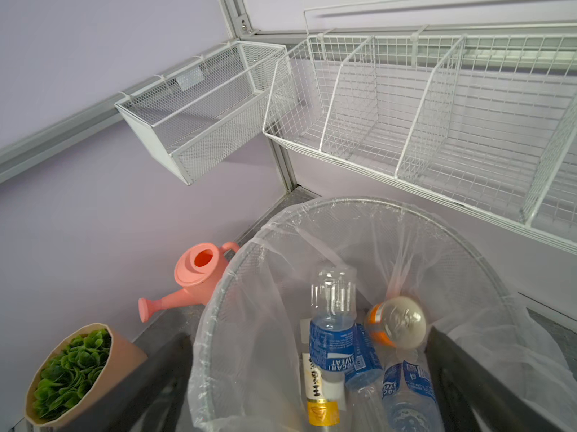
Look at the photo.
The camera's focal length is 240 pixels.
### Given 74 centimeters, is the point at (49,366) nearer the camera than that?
yes

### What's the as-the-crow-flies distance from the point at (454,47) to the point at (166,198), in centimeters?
56.2 centimeters

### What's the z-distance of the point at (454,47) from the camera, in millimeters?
234 millimeters

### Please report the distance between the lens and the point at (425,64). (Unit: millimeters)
301 millimeters

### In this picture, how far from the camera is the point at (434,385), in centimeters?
8.7 centimeters

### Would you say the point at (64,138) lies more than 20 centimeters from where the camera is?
yes

